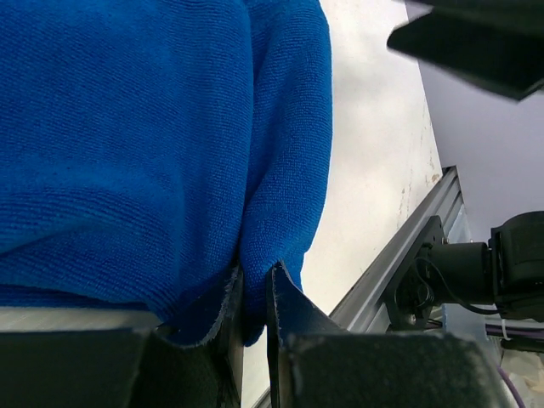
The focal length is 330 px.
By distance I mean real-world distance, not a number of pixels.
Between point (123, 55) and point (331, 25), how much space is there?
0.226m

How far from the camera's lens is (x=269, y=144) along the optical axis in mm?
146

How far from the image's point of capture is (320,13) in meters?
0.151

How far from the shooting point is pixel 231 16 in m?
0.134

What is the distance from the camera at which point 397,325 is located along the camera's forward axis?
29.1 cm

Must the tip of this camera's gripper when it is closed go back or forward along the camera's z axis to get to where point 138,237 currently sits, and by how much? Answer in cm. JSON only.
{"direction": "back", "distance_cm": 4.1}

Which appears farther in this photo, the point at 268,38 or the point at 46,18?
the point at 268,38

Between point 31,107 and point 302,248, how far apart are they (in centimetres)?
10.5

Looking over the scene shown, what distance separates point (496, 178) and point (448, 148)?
9.4 cm

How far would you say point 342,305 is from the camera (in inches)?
9.62

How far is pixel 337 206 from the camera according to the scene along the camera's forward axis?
10.08 inches

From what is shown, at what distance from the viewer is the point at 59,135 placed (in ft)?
0.325

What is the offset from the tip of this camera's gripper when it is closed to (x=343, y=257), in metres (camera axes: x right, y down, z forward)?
(0.059, 0.014, 0.105)

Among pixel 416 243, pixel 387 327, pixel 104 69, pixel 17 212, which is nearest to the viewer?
pixel 17 212

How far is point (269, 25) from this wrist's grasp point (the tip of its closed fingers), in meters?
0.107

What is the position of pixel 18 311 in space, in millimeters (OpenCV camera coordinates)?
(-82, 33, 103)

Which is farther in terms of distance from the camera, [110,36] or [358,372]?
[110,36]

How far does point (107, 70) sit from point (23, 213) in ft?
0.176

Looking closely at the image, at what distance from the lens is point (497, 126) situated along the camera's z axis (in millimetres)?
533

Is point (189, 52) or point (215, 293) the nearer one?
point (215, 293)

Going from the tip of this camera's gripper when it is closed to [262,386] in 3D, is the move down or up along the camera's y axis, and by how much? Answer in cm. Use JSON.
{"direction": "down", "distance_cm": 6.9}

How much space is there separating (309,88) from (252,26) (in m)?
0.040

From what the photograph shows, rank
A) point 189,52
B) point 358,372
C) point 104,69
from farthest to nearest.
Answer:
point 189,52, point 104,69, point 358,372

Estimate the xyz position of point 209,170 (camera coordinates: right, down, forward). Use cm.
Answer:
(-2.7, -1.5, 13.2)

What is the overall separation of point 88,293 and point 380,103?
13.23 inches

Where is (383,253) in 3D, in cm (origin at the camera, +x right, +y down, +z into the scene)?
(10.0, 4.4, 31.3)

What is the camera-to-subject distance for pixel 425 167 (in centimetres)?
46.2
